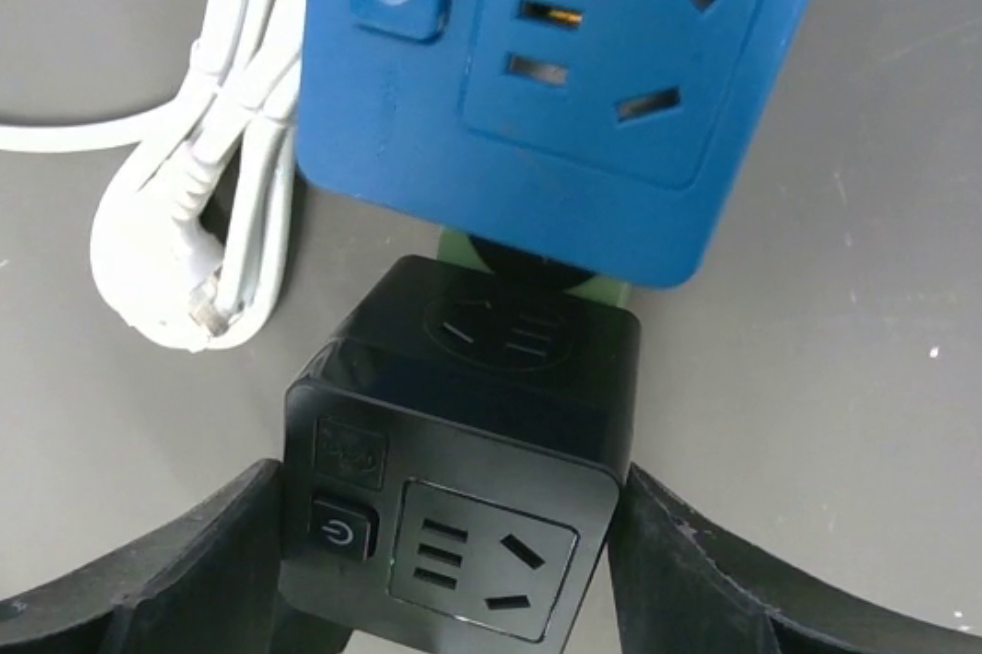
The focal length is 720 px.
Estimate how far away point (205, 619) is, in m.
0.094
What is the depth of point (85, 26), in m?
0.207
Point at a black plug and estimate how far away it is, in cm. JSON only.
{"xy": [457, 448], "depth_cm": 11.7}
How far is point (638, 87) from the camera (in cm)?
9.2
